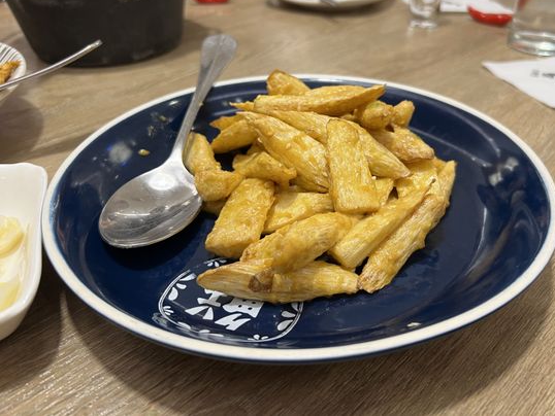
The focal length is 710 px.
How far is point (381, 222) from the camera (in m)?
0.354
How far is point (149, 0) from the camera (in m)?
0.568
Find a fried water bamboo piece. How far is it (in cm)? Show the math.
Pixel: (282, 282)
Endpoints: (197, 280), (356, 282)
Apparent size = sqrt((356 - 197)^2 + (282 - 280)^2) = 159 px
Physical size: about 7.4 cm
Depth = focal length * physical size / apparent size = 710 * 7.4 / 159 = 33.0 cm
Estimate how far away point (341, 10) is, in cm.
77.6
